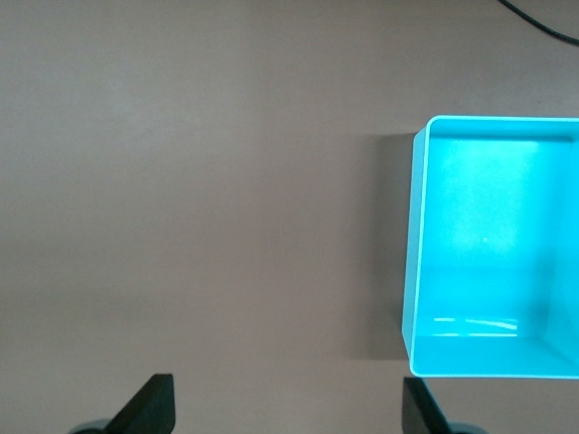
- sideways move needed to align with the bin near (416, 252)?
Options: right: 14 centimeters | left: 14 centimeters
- right: 14 centimeters
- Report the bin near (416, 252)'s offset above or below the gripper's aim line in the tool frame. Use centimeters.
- up: 1 centimeter
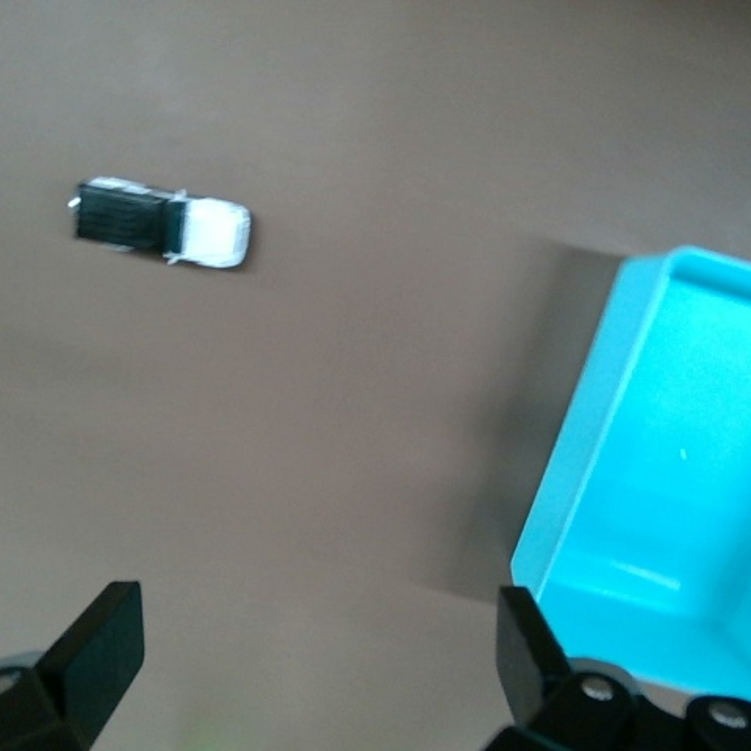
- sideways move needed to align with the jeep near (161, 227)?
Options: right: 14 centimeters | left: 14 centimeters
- left: 14 centimeters
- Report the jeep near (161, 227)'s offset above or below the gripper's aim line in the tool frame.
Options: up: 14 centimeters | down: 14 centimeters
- up: 14 centimeters
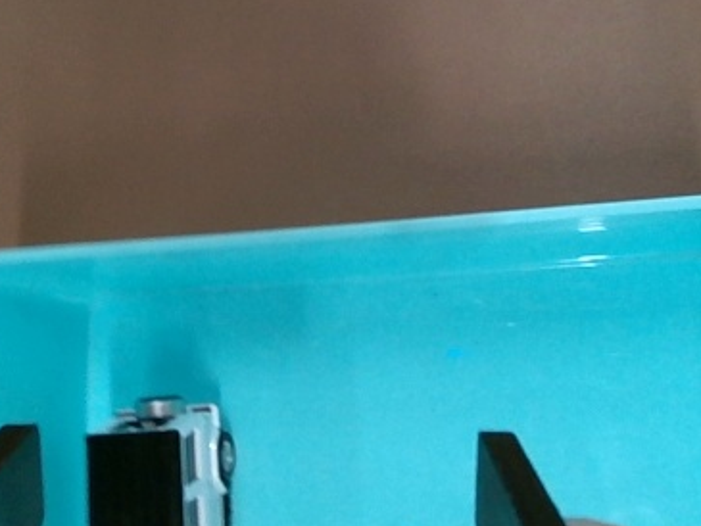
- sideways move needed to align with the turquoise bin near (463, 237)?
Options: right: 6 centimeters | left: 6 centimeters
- right: 6 centimeters
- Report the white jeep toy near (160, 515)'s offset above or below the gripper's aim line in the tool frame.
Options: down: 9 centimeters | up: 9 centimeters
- down: 9 centimeters
